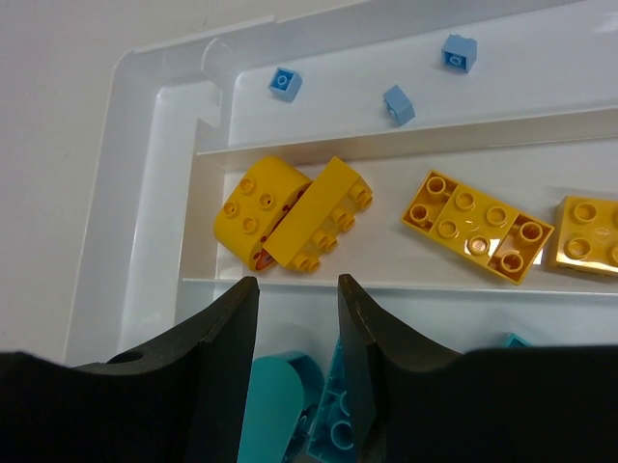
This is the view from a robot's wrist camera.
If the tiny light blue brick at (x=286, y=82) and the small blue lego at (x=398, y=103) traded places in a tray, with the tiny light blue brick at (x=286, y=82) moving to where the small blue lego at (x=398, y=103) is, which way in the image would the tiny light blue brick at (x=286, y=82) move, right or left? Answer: right
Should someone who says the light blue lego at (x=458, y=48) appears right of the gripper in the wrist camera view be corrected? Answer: no
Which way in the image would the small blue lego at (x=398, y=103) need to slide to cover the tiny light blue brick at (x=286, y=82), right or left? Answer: left
